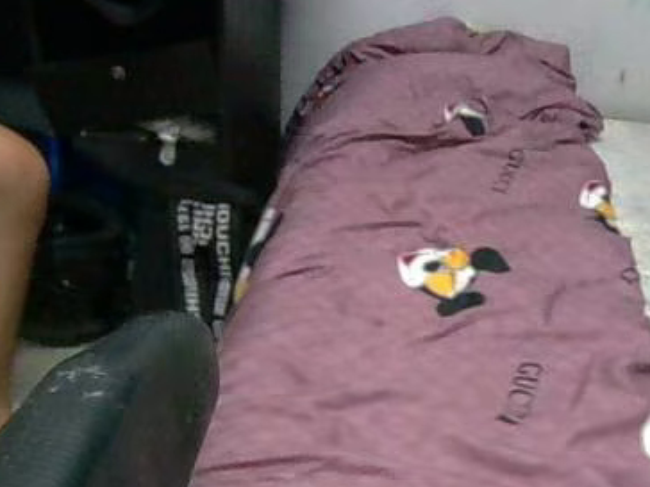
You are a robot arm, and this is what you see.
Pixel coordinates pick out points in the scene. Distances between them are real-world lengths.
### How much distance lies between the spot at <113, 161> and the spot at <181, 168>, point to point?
Measured point to point, the spot at <113, 161> and the spot at <181, 168> are 10.5 centimeters apart.

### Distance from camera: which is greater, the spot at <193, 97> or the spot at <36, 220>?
Out of the spot at <193, 97> and the spot at <36, 220>, the one further from the camera is the spot at <193, 97>.

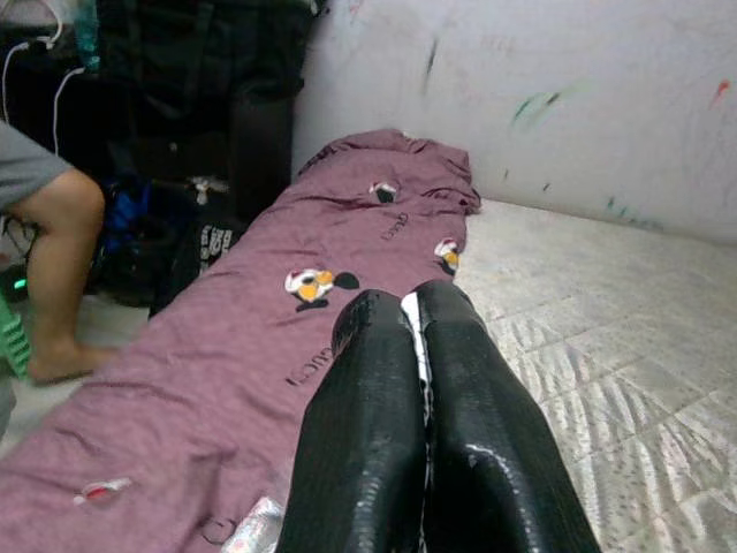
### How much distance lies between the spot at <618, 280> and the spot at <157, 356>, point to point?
Measured point to point, the spot at <618, 280> and the spot at <157, 356> are 90.5 centimeters apart.

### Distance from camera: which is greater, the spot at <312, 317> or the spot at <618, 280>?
Out of the spot at <312, 317> and the spot at <618, 280>, the one further from the camera is the spot at <618, 280>.

